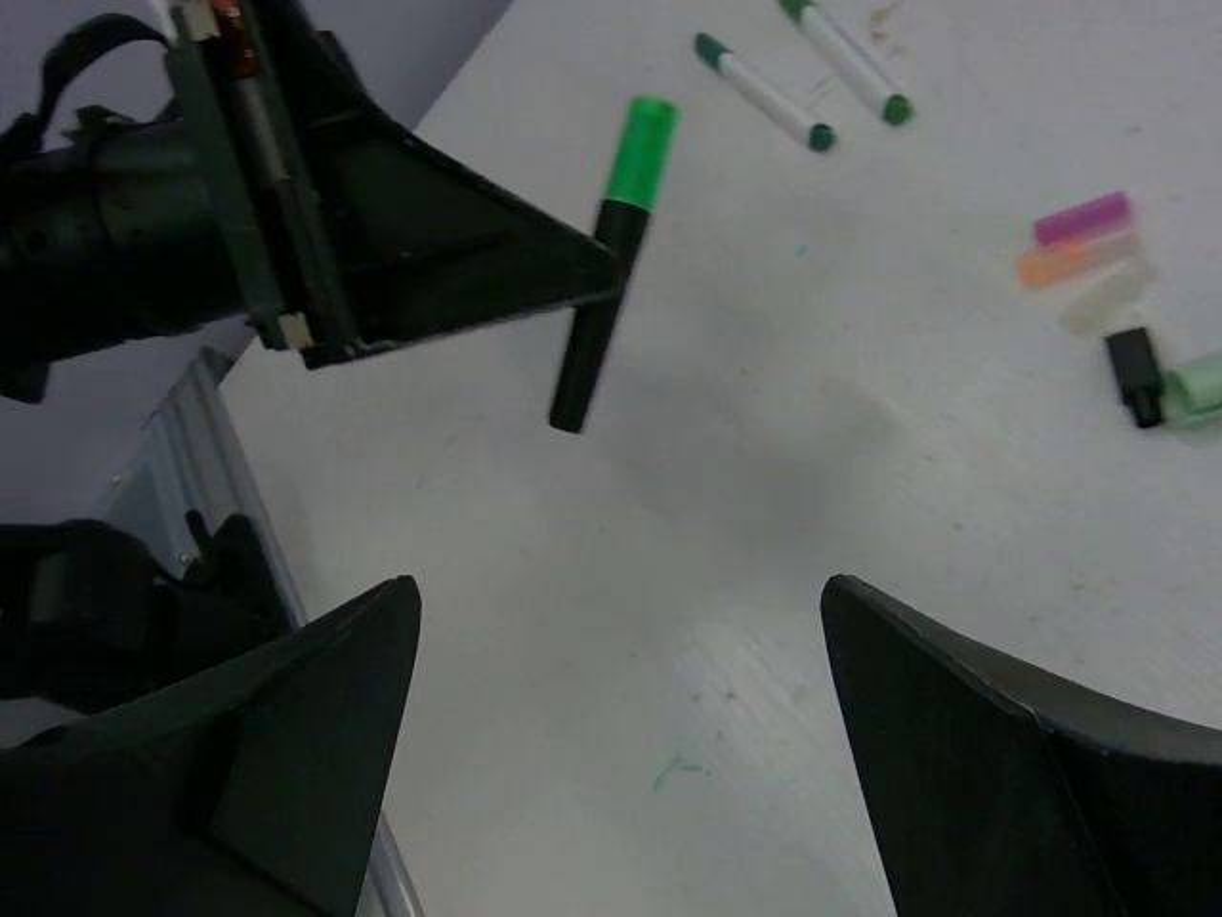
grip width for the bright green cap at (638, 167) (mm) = 15
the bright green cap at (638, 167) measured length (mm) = 33
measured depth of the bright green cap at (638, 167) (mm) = 221
